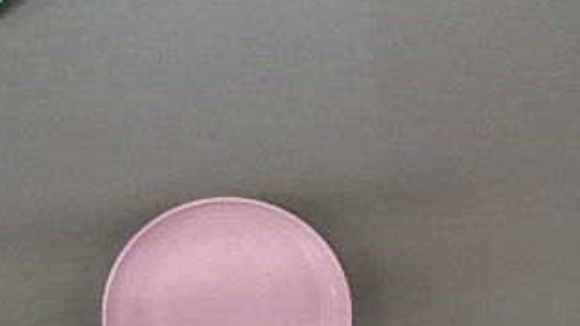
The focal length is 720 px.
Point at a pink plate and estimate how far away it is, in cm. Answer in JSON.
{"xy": [225, 314], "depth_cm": 59.0}
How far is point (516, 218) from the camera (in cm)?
59.1
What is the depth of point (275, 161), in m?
0.572
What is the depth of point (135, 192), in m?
0.570
